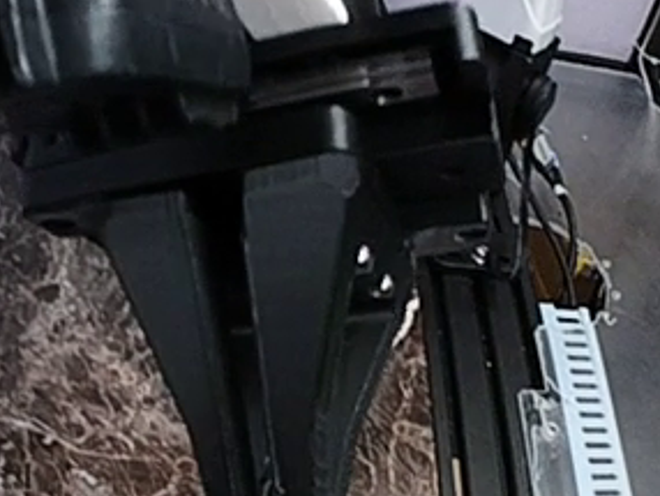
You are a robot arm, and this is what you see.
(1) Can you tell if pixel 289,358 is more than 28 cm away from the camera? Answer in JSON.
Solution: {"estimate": false}
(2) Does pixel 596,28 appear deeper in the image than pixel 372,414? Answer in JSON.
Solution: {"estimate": true}
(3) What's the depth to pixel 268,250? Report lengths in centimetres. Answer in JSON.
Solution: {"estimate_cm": 13.8}
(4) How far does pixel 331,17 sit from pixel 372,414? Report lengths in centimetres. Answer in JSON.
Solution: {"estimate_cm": 34.5}
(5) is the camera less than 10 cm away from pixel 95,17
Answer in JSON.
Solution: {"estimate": true}
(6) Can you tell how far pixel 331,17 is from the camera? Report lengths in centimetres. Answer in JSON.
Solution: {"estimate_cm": 14.5}
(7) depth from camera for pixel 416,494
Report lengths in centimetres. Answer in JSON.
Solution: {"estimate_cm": 43.0}
